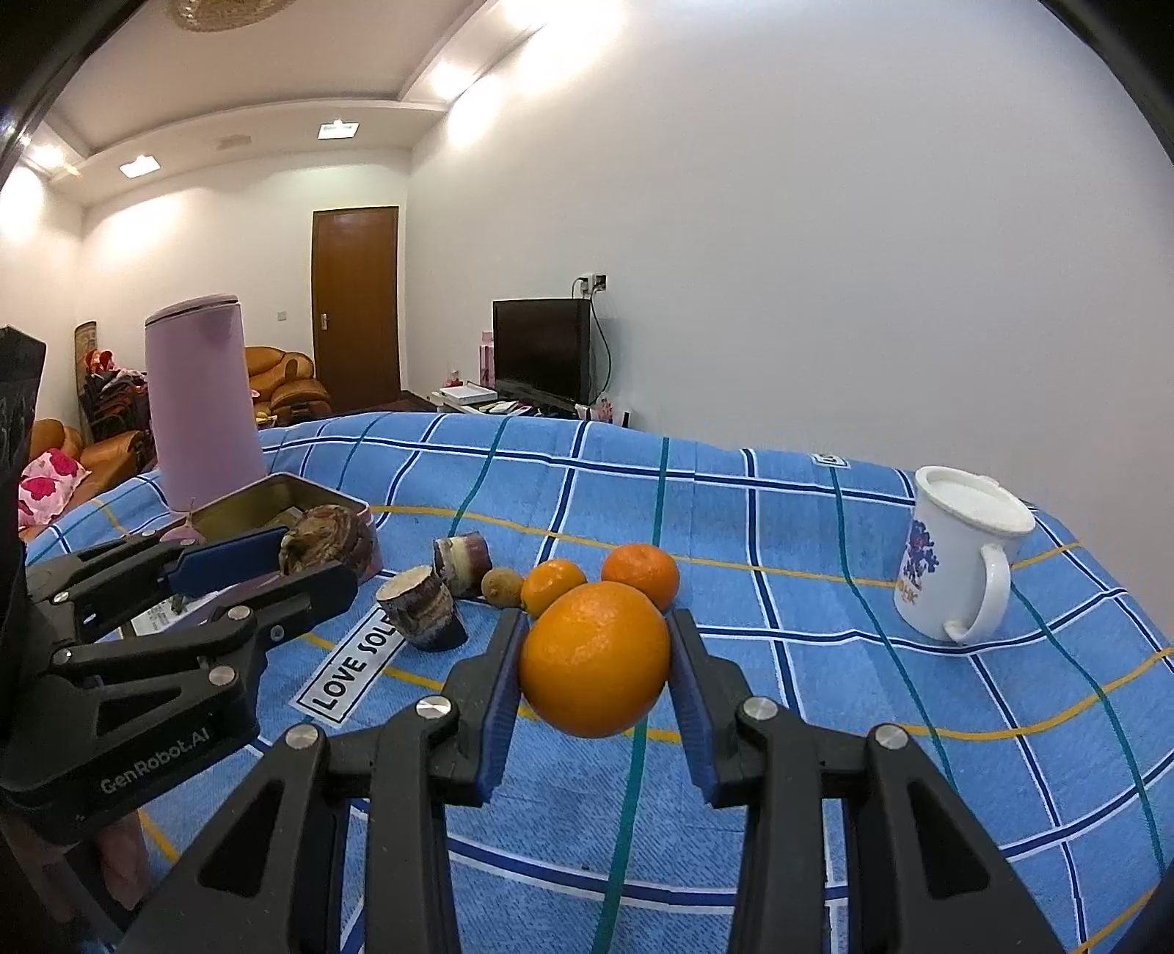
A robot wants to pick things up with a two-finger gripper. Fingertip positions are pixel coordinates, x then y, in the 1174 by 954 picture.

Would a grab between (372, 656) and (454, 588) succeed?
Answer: Yes

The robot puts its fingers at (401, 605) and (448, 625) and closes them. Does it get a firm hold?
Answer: No

